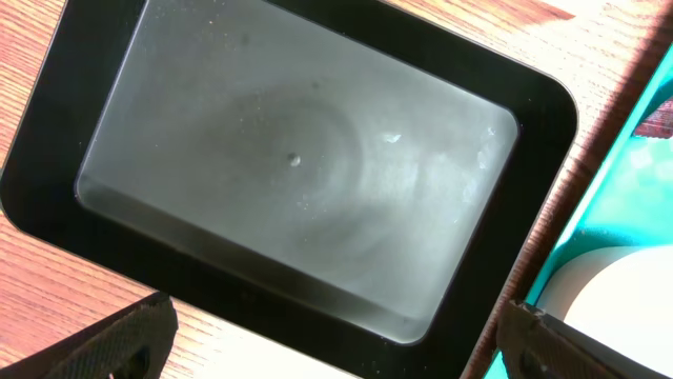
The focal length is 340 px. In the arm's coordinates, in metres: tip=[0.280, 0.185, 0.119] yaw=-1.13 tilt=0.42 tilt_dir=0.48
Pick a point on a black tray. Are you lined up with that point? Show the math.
Black tray: pixel (45, 210)
Spot straight below the gripper: (338, 235)
Error right in the image ≈ -0.174 m
Error up in the image ≈ 0.015 m
Image right, in the arm's axes = (cos(yaw), sin(yaw)) = (cos(-1.13), sin(-1.13)) = (0.427, -0.904)
Image up, in the arm's axes = (-sin(yaw), cos(yaw)) = (0.904, 0.427)
Move = error right · image right + error up · image up = -0.174 · (0.427, -0.904) + 0.015 · (0.904, 0.427) = (-0.061, 0.164) m
Goal = tip + move = (0.280, 0.185) + (-0.061, 0.164) = (0.219, 0.349) m
Distance to move = √((-0.061)² + 0.164²) = 0.175 m
Lined up (within 0.02 m)? 0.175 ≥ 0.02, so no
